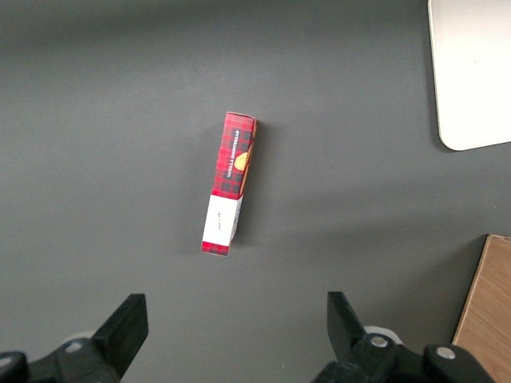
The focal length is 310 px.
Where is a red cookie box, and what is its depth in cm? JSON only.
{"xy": [230, 182], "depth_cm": 45.1}
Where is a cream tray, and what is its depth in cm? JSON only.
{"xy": [475, 72], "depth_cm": 48.8}
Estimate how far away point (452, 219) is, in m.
0.54
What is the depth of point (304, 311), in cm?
58.7
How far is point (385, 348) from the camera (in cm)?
9.9
